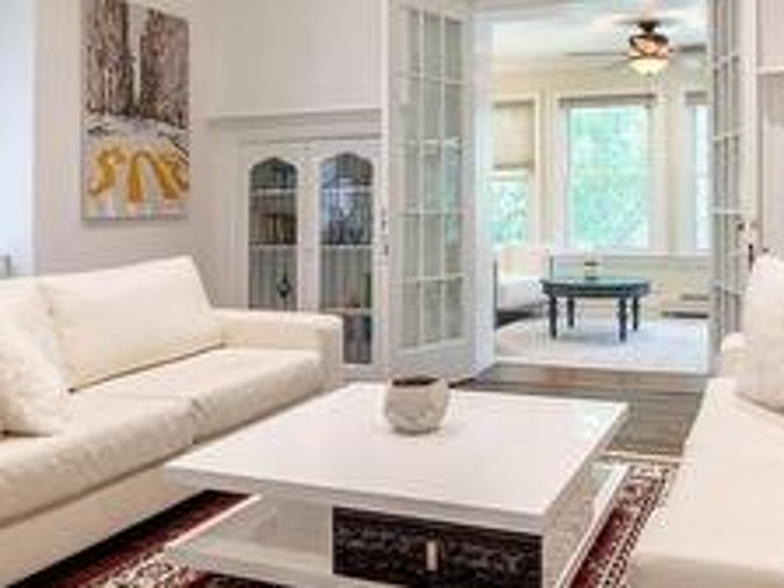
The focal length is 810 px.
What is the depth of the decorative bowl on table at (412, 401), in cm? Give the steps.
Edges: (383, 404), (449, 404)
Actual span ~ 20.2 cm
Span in the image = 449 - 383 = 66 px
Distance from the camera = focal length * actual span / span in the image = 810 * 20.2 / 66 = 247.9 cm
